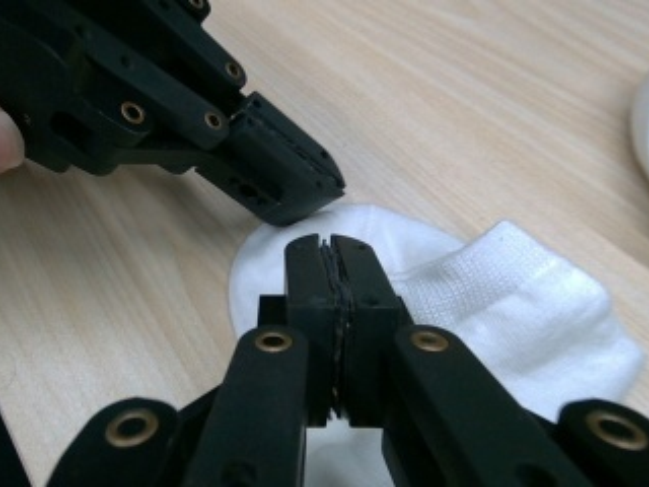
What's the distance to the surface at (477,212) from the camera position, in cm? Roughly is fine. Approximately 16 cm.
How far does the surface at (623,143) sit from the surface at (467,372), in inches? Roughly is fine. About 6 in.
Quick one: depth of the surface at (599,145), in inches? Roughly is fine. Roughly 7 in from the viewpoint.
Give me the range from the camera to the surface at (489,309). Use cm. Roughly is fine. About 12 cm from the camera.
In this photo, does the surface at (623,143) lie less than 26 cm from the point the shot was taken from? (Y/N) Y
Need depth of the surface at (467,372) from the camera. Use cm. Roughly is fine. It's 6 cm away.
